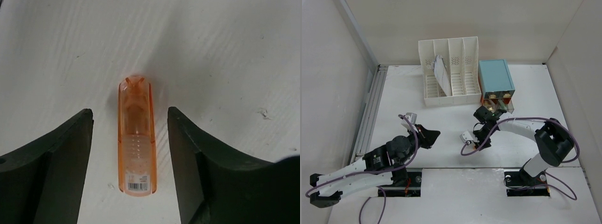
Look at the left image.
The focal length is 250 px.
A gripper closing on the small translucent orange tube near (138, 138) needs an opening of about 2.4 cm.
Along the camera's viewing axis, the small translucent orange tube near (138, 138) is 16.1 cm out.
